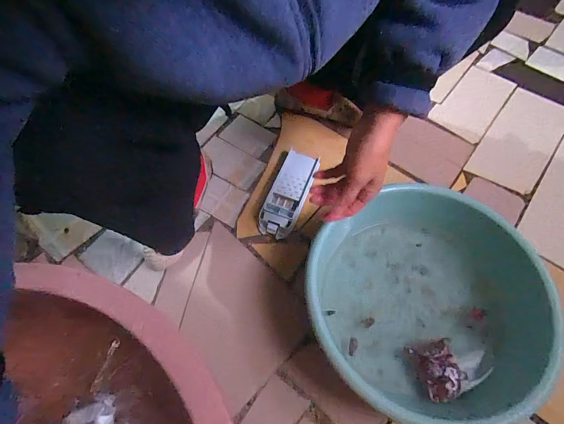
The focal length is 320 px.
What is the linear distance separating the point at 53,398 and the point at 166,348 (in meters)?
0.20

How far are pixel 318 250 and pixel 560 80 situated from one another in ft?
2.66

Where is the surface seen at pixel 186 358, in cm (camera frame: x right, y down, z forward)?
(-10.6, 16.2, 36.0)

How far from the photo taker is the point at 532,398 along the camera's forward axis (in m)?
0.38

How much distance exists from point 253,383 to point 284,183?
13.82 inches

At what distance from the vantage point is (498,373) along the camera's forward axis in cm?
42.1

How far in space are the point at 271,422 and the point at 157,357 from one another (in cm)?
21.8

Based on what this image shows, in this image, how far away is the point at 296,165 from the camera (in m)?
0.65

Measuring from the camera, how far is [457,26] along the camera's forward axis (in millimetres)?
340

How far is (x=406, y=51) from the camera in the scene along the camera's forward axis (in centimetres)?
35.4

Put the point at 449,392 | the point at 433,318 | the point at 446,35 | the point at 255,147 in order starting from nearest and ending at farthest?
the point at 446,35 < the point at 449,392 < the point at 433,318 < the point at 255,147

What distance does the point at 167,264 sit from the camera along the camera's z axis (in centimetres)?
56.6

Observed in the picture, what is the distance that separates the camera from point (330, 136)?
661mm

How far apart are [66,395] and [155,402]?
127mm

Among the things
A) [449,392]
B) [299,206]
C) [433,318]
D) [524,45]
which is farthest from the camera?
[524,45]

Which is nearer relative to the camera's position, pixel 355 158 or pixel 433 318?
pixel 355 158

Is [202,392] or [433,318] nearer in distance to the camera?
[202,392]

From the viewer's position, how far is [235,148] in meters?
0.69

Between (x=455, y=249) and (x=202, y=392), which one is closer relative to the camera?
(x=202, y=392)

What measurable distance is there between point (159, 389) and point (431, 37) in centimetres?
53.3

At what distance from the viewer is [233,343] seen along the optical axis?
0.52 m

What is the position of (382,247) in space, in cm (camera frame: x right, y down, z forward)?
(17.9, 6.4, 57.7)

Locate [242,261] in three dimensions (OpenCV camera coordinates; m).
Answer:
(-0.071, 0.089, 0.584)
